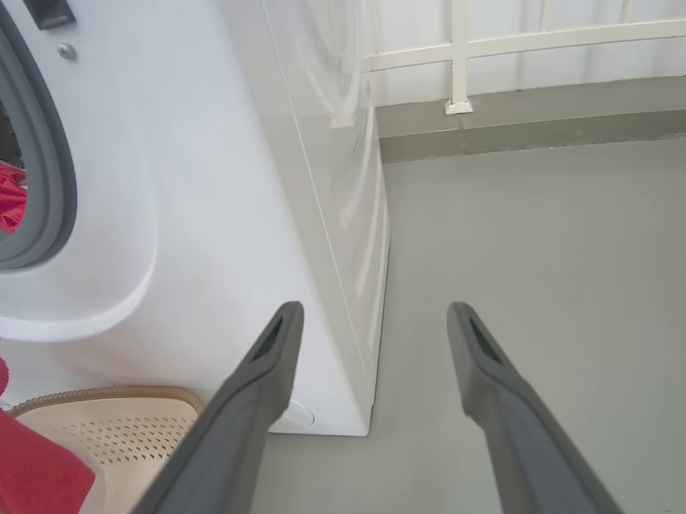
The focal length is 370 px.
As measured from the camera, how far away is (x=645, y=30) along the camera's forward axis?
892mm

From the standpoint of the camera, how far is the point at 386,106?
1221 millimetres

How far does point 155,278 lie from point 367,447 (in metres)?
0.330

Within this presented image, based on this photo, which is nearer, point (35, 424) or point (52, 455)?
point (52, 455)

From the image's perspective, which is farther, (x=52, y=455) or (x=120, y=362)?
(x=120, y=362)

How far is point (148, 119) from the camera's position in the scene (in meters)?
0.205

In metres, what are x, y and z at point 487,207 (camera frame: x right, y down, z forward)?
(0.323, -0.112, 0.811)

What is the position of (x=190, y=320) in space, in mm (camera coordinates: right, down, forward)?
(-133, 56, 318)

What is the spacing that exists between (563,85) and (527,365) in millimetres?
1033

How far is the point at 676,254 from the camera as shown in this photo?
1.954 ft

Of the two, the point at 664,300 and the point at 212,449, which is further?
the point at 664,300

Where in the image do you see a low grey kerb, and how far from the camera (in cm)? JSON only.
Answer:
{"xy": [600, 114], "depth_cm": 90.9}

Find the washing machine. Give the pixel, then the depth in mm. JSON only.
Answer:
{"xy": [245, 173], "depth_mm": 216}

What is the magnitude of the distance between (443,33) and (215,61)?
1052 millimetres

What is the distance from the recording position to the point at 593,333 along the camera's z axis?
509 millimetres

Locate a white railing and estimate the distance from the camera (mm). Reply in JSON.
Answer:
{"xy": [459, 54], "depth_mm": 1005}

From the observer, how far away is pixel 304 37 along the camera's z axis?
269 millimetres

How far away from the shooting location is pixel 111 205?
273mm

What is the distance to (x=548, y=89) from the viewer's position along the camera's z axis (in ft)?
3.685

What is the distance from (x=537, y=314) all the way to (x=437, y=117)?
729 millimetres
